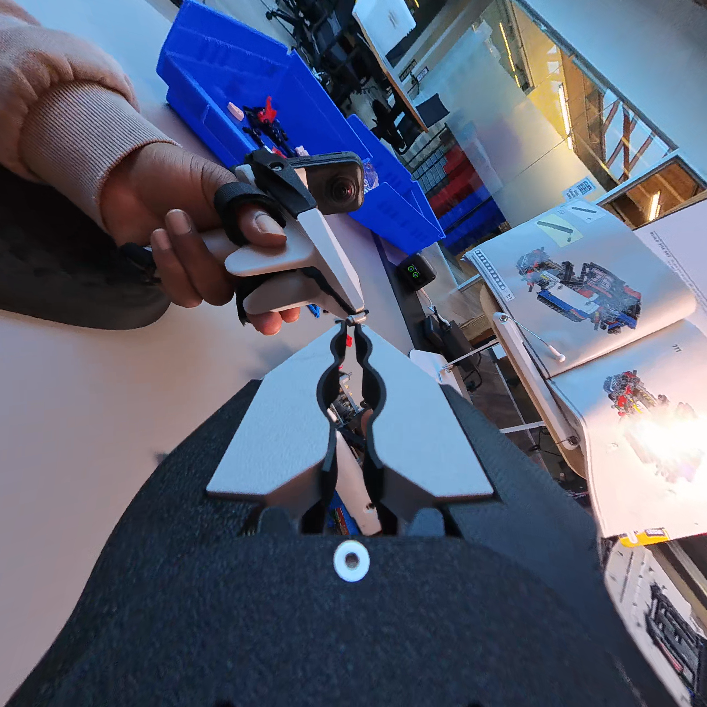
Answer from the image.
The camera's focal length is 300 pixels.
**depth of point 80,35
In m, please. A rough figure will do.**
About 0.32 metres

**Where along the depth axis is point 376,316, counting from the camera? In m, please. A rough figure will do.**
About 0.52 metres

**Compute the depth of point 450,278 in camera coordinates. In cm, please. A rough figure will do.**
About 414 centimetres

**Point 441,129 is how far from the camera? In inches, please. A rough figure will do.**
About 188 inches

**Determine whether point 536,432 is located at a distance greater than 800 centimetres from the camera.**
No

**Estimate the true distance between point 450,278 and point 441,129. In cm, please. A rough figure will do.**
About 264 centimetres

